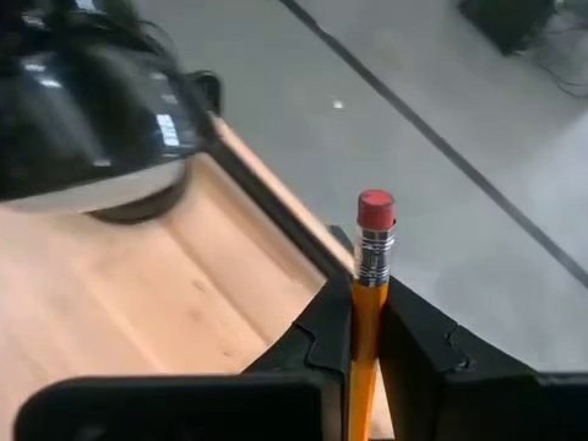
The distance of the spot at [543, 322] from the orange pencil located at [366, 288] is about 1.72 m.
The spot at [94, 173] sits 0.20 m from the camera.
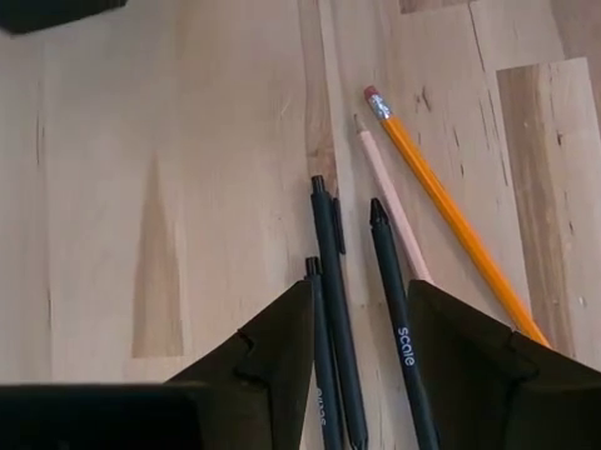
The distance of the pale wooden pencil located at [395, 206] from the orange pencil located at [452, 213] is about 0.03 m.
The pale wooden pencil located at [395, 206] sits 0.21 m from the camera.
